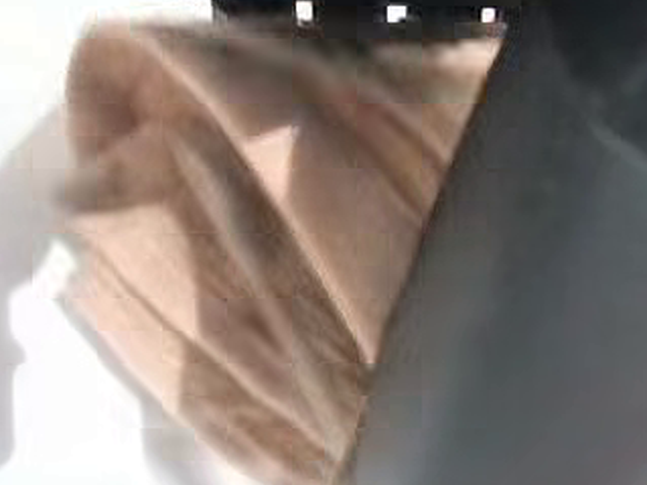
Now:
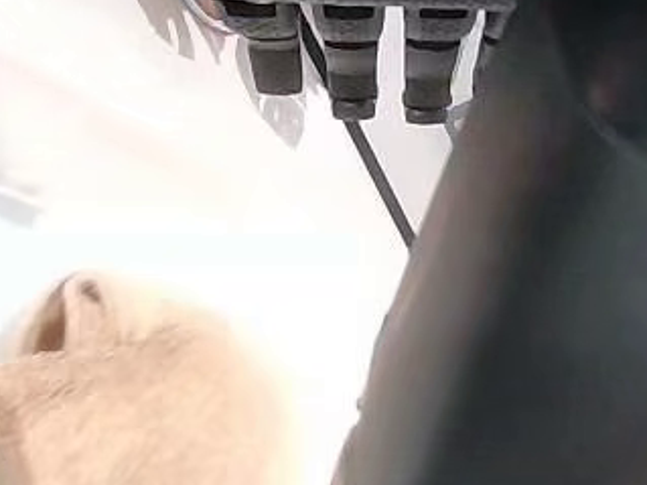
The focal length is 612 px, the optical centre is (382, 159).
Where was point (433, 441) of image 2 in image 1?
moved
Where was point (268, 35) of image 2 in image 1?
moved
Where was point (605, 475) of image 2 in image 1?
on the gripper
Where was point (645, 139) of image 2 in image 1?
on the gripper
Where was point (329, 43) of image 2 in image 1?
moved
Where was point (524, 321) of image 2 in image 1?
on the gripper
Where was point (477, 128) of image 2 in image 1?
on the gripper
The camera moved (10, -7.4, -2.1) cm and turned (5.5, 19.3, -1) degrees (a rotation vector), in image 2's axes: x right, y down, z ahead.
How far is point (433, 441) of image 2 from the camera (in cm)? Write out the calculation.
Same point in image 1: it moved, so can't triangulate
Depth ≈ 6.6 cm
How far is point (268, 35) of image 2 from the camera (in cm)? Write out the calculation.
Same point in image 1: it moved, so can't triangulate
Depth ≈ 13.2 cm
